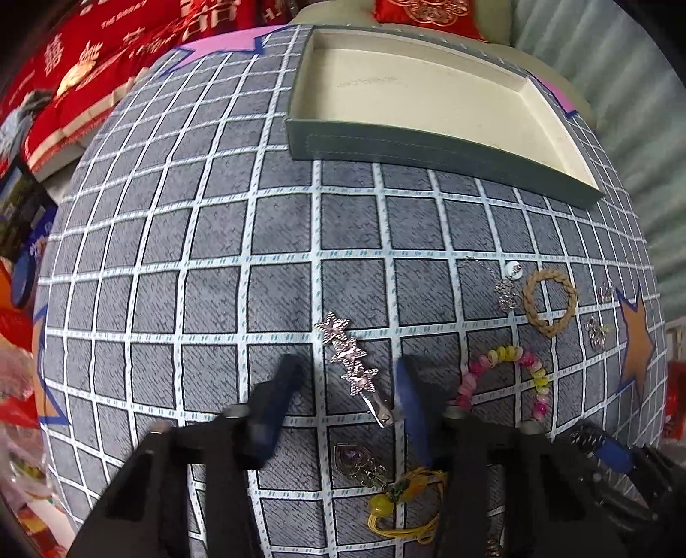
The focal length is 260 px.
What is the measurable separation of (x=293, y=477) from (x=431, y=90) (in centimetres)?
32.1

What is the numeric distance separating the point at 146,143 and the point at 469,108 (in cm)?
30.3

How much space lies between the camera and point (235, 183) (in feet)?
0.49

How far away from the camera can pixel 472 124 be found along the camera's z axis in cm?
18.2

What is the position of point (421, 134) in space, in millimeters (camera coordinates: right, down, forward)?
(45, -94, 132)

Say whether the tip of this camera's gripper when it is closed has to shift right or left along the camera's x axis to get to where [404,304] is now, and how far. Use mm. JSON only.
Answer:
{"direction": "right", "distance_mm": 31}

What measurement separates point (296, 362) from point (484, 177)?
180 mm

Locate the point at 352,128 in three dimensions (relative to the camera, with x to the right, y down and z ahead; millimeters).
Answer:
(4, -95, 130)

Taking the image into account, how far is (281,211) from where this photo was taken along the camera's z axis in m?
0.14

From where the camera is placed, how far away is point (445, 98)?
0.19 m

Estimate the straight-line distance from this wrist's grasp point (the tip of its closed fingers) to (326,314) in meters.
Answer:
0.03

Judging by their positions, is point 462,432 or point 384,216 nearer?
point 462,432

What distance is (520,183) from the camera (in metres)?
0.16

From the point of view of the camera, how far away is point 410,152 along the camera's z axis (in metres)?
0.15

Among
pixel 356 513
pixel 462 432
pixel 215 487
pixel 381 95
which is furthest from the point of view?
pixel 381 95

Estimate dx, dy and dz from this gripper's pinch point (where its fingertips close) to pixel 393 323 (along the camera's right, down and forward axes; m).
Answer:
(0.025, -0.019, 0.004)

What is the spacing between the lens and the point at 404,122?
17.2 centimetres

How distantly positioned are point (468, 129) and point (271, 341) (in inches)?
8.88

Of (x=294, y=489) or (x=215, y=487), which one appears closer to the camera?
(x=215, y=487)

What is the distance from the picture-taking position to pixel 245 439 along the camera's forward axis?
0.224ft

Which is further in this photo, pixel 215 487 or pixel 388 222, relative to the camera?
pixel 388 222

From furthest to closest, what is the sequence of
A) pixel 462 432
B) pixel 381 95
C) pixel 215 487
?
1. pixel 381 95
2. pixel 462 432
3. pixel 215 487

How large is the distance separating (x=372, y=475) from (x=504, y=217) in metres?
0.18

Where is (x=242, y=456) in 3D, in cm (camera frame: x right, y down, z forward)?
(-3.0, 4.8, 6.3)

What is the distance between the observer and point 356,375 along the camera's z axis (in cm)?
12.5

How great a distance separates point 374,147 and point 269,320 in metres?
0.12

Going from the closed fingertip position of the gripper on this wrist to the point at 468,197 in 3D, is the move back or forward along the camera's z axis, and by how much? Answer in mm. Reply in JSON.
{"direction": "forward", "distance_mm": 30}
